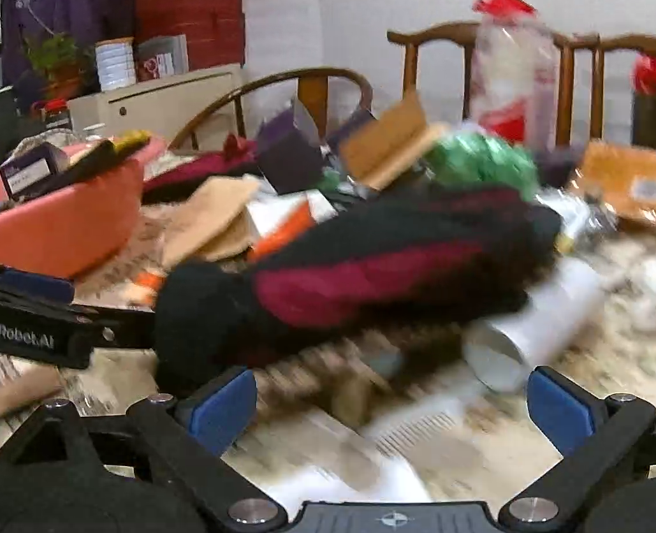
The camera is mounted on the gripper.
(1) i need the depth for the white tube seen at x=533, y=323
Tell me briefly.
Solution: It's roughly 8.8 inches from the lens.
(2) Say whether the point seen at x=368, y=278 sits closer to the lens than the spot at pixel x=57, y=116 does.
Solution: yep
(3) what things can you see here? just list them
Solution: basin, boxes, chairs, potted plant, paper roll, dark bundle, plastic packs, comb
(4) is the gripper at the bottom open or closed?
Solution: it's open
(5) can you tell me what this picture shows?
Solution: a robot gripper faces a messy table piled with boxes, packaging and a black and maroon bundle, with wooden chairs and a cabinet behind it.
